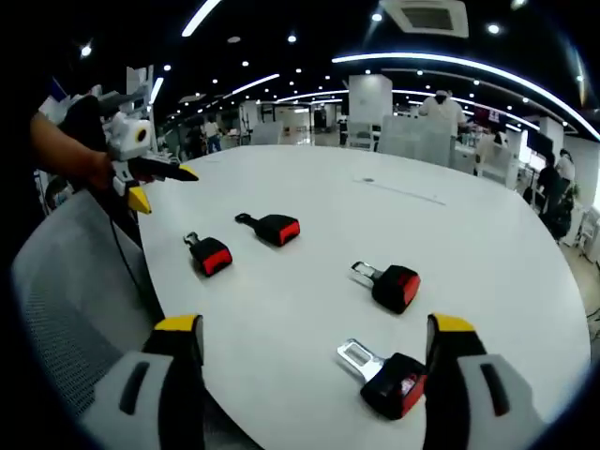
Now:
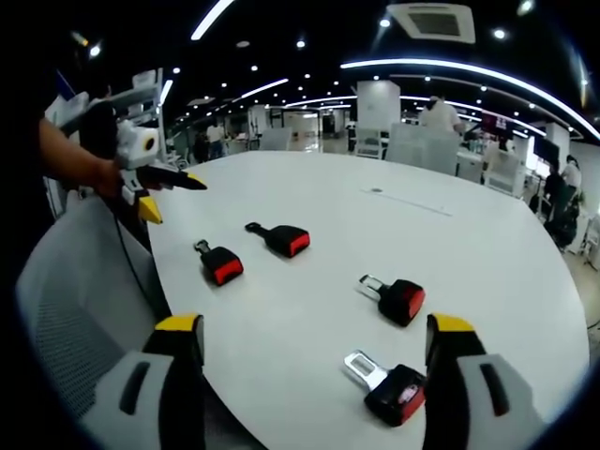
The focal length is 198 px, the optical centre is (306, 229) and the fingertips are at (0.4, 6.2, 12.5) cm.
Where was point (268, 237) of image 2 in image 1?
[257, 227]
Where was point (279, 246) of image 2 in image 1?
[269, 235]
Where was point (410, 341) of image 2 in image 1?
[406, 329]
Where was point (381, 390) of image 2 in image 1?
[378, 381]
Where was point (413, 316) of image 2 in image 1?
[409, 303]
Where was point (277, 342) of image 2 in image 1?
[268, 333]
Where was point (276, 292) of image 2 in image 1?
[265, 281]
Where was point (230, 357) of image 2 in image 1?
[221, 351]
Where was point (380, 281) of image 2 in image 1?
[372, 267]
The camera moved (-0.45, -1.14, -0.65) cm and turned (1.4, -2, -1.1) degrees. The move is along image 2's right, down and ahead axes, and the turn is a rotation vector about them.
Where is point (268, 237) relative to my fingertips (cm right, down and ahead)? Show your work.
Match in image 1: (257, 227)
Lens distortion: small
Without the rotation = (257, 227) rotated by (-1.4, 2, 1.1) degrees = (264, 231)
Shift in y = 231 - 237 = -6 px, too small to triangulate
Depth: about 33.8 cm
Right of the camera: about -6.6 cm
Down from the camera: about 1.5 cm
Offset = (right, down, depth) - fingertips = (-6.6, 1.5, 33.8) - (0.4, 6.2, 12.5) = (-7.0, -4.7, 21.3) cm
Between the fingers? no
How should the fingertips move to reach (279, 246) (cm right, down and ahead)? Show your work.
Match in image 1: (269, 235)
Lens distortion: small
Without the rotation = (269, 235) rotated by (-1.4, 2, 1.1) degrees = (276, 239)
Shift in y = 239 - 246 = -7 px, too small to triangulate
Depth: about 32.0 cm
Right of the camera = (x - centre x) * depth / focal length = (279 - 306) * 32.0 / 198 = -4.4 cm
Down from the camera = (y - centre y) * depth / focal length = (246 - 229) * 32.0 / 198 = 2.7 cm
Offset = (right, down, depth) - fingertips = (-4.4, 2.7, 32.0) - (0.4, 6.2, 12.5) = (-4.8, -3.5, 19.5) cm
Between the fingers? no
